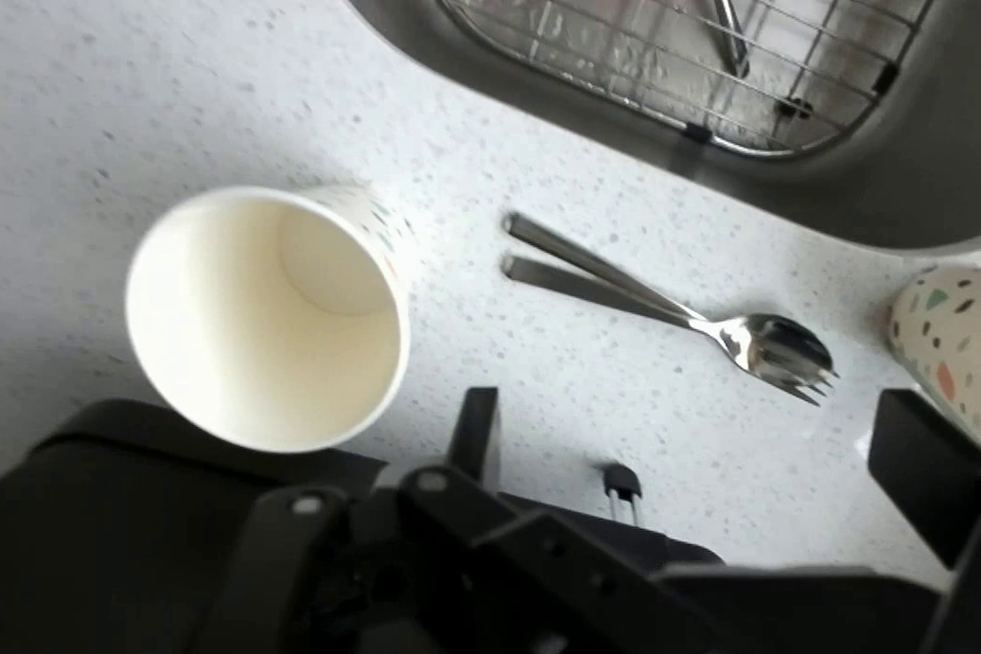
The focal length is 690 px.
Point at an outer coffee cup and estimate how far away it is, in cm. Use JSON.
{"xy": [267, 323], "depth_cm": 29.1}
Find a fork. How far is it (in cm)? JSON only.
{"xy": [780, 369], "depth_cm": 33.1}
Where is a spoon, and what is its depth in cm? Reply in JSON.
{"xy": [744, 332], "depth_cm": 33.4}
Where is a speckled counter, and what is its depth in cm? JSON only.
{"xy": [183, 114], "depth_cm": 30.2}
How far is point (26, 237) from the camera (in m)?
0.32
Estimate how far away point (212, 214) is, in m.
0.22
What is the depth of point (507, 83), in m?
0.48
